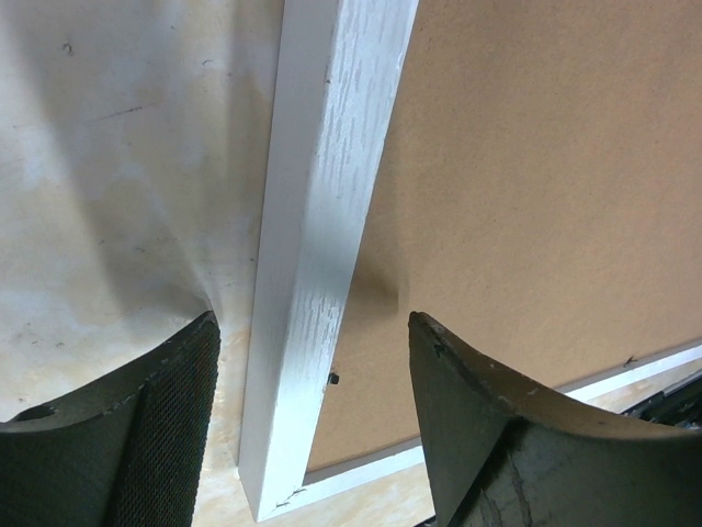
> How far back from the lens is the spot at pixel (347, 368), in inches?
6.6 inches
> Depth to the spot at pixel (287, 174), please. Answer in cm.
11.6 centimetres
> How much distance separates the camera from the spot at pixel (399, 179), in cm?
13.0 centimetres
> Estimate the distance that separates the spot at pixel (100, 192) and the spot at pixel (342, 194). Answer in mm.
59 millimetres
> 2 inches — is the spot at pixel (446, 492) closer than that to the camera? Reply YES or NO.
NO
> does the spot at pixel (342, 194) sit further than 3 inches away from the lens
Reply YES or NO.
YES
